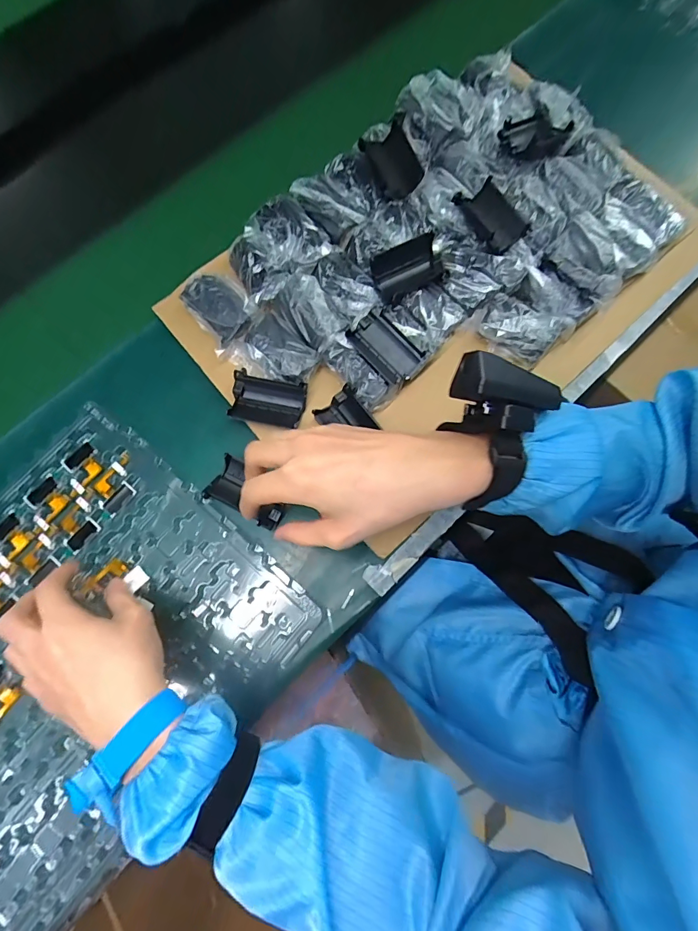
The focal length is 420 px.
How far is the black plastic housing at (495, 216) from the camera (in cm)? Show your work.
Opposite edges: (458, 193), (505, 252)
Physical size ≈ 7.7 cm
Size in the image = sqrt((505 - 458)^2 + (252 - 193)^2) = 75 px
Distance = focal length * physical size / size in the image = 420 * 7.7 / 75 = 43.1 cm
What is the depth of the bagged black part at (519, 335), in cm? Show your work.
Opposite edges: (482, 310), (562, 340)
Physical size ≈ 8.5 cm
Size in the image = sqrt((562 - 482)^2 + (340 - 310)^2) = 85 px
Distance = focal length * physical size / size in the image = 420 * 8.5 / 85 = 42.0 cm
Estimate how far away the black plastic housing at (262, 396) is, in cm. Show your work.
Opposite edges: (232, 393), (305, 406)
Physical size ≈ 7.1 cm
Size in the image = sqrt((305 - 232)^2 + (406 - 393)^2) = 74 px
Distance = focal length * physical size / size in the image = 420 * 7.1 / 74 = 40.3 cm
